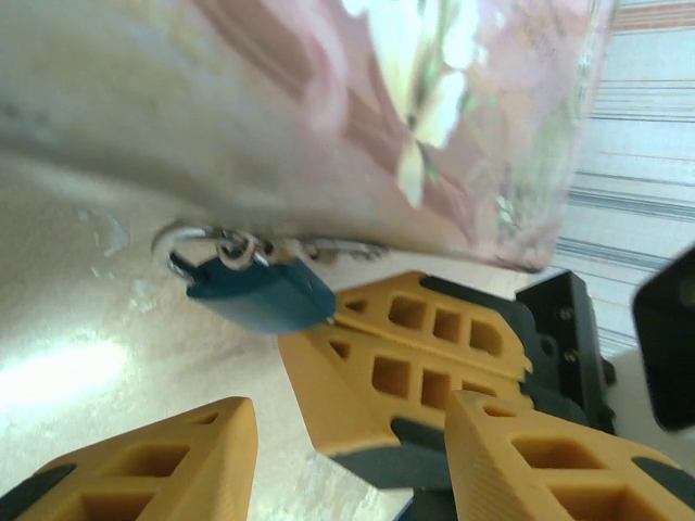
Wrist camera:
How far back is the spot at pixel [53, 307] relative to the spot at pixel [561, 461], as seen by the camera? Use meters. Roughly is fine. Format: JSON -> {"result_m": 0.03}
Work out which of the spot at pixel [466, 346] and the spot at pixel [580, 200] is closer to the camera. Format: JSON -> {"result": "spot at pixel [466, 346]"}
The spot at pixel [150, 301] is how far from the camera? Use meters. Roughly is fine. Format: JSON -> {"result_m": 0.12}
